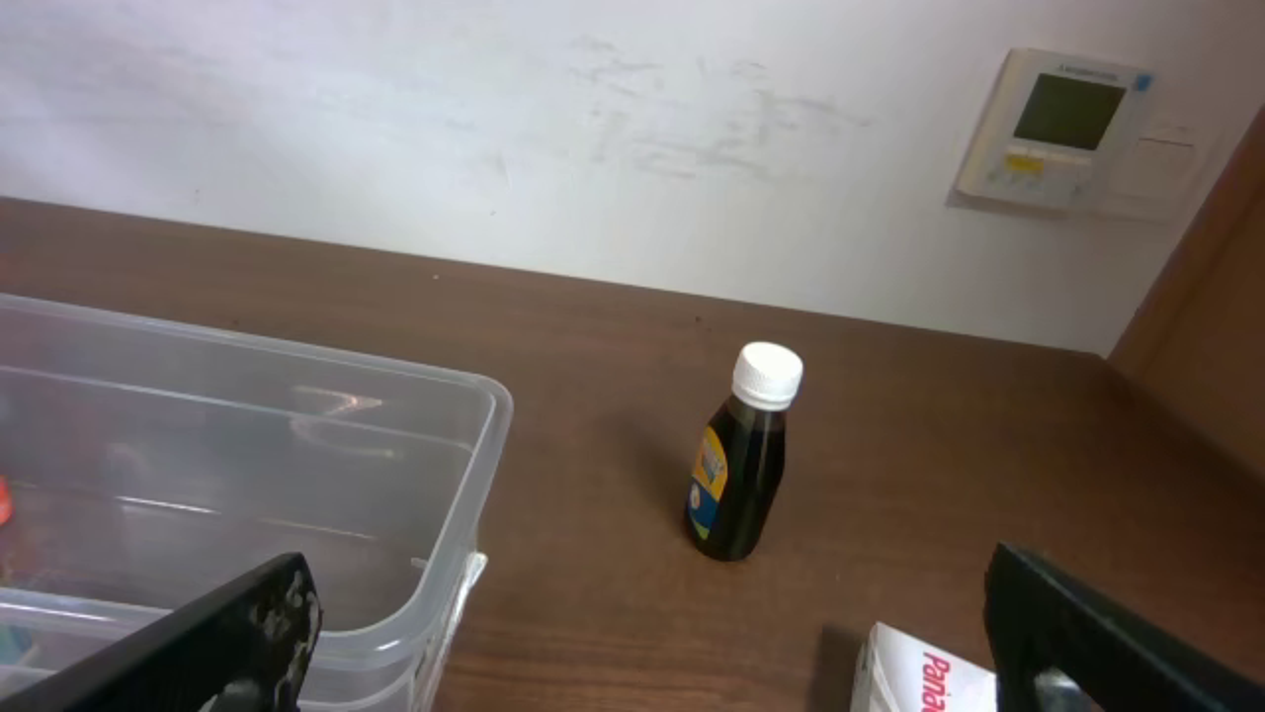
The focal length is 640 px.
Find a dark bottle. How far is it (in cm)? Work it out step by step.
Location: (740, 457)
Edges: (704, 439), (782, 462)
Span in the image = sqrt((782 - 704)^2 + (462 - 439)^2) = 81 px
Real span: about 3.9 cm
Distance = focal length * real span / span in the image = 640 * 3.9 / 81 = 30.8 cm
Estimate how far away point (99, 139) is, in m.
0.558
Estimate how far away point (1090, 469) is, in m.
0.490
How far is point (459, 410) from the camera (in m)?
0.287
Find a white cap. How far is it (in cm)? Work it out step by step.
Location: (771, 366)
Edges: (757, 406), (778, 344)
Span in the image = sqrt((778 - 757)^2 + (406 - 344)^2) = 65 px
Real span: about 3.1 cm
Distance = focal length * real span / span in the image = 640 * 3.1 / 65 = 30.5 cm
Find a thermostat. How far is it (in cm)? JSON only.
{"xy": [1056, 131], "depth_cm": 58.7}
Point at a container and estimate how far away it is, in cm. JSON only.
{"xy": [212, 447], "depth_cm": 29.8}
